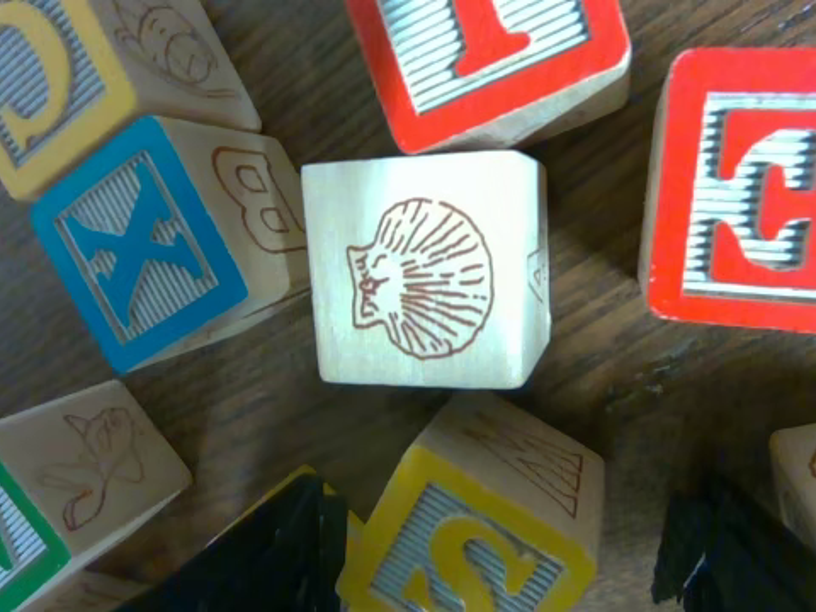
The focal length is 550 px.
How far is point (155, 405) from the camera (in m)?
0.126
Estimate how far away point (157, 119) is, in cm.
7.8
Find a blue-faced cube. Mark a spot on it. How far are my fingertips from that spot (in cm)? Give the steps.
Where the fingertips would meet: pixel (473, 507), depth ≈ 9.5 cm
Blue-faced cube: pixel (170, 232), depth ≈ 8.1 cm
Forward = object depth - fingertip depth = 8.1 - 9.5 = -1.4 cm
Right of the fingertips ≈ -4.5 cm
Down from the fingertips ≈ -4.6 cm
Distance = √(forward² + right² + down²) = √((-1.4)² + (-4.5)² + (-4.6)²) = 6.6 cm
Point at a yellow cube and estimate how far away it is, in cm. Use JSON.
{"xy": [58, 67], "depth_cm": 8.1}
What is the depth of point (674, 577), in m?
0.098
